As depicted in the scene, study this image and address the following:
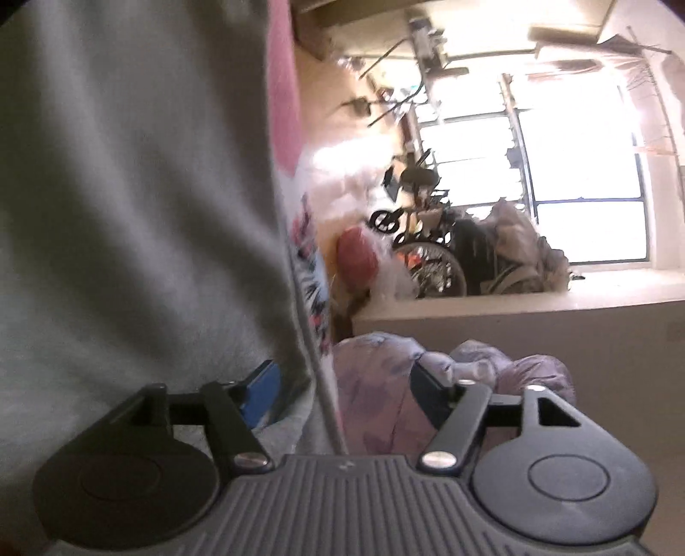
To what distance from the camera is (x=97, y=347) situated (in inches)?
3.44

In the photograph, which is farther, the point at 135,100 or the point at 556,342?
the point at 556,342

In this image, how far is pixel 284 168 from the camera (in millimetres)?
221

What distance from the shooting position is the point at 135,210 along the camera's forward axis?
0.10 meters

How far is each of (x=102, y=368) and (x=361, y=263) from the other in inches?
53.71

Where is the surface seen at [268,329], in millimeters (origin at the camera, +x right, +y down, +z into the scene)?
(-50, 24, 193)

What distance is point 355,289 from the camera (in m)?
1.46

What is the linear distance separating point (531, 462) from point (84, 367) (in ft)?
0.44

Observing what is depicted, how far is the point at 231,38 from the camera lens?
13.9 cm

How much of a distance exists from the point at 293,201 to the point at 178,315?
13.5cm

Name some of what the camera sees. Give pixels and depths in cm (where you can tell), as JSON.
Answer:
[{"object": "wheelchair", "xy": [428, 240]}, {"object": "grey garment", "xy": [129, 193], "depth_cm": 10.2}, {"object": "window", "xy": [578, 171]}]

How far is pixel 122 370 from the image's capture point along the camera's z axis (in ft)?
0.32

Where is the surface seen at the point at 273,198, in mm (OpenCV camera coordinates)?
(-49, -60, 196)

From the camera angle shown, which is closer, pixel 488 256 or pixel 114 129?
pixel 114 129

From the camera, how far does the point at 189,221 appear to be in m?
0.14

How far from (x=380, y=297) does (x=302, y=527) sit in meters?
1.47

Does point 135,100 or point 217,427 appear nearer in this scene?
point 217,427

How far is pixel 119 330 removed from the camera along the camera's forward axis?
97 mm
